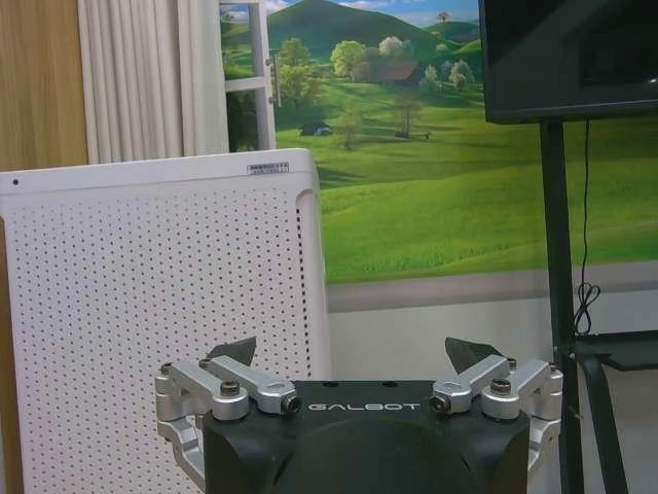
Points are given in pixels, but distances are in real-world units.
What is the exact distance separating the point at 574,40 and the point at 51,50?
1198mm

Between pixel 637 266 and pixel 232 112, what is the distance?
1.252 m

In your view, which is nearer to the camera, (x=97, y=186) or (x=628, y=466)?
(x=97, y=186)

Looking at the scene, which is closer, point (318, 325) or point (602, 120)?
point (318, 325)

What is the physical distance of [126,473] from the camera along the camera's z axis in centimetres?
69.5

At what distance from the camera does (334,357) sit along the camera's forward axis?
46.80 inches

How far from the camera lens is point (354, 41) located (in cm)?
117.1

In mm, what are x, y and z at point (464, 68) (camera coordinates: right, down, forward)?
(382, -530, 1157)

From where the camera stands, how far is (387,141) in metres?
1.174

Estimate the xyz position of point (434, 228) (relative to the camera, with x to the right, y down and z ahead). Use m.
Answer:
(0.299, -0.069, 1.175)

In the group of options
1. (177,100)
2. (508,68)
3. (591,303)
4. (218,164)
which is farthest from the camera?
(591,303)

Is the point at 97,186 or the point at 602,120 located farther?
the point at 602,120

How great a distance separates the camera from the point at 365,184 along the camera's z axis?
1.180 m

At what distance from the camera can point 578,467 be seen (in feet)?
3.424

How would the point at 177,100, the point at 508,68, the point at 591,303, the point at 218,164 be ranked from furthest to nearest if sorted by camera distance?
the point at 591,303, the point at 177,100, the point at 508,68, the point at 218,164

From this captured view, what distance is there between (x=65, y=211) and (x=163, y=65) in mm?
548

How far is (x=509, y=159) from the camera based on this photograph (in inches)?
45.60

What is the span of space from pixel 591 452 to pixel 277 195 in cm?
119.1

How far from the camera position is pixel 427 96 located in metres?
1.165

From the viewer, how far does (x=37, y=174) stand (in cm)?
68.7

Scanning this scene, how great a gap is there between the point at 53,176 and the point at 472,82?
106.0cm

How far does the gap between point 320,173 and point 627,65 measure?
0.768 metres

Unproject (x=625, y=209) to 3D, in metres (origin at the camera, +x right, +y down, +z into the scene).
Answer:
(0.840, -0.124, 1.145)
